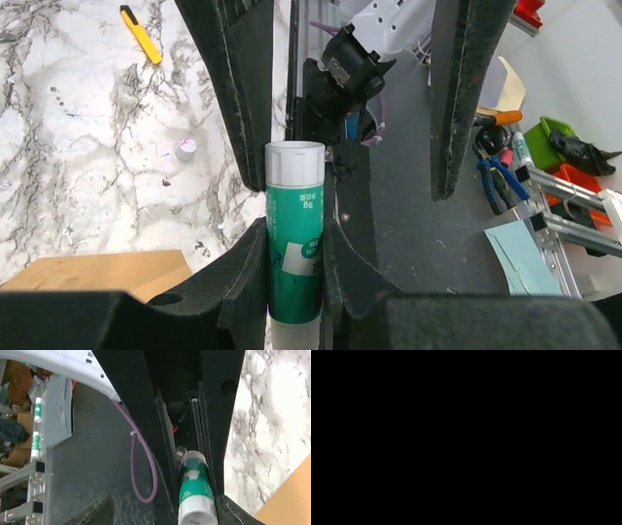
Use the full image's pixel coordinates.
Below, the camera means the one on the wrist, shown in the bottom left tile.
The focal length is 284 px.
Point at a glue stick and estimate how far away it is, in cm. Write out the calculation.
Location: (197, 498)
Edges: (179, 496), (213, 496)
Size in pixels = 213 - 179 = 34 px
Physical size ≈ 1.8 cm
Depth = focal length × physical size / size in pixels = 284 × 1.8 / 34 = 15.0 cm
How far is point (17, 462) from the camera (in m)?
1.99
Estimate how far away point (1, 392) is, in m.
2.45
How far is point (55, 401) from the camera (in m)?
0.82
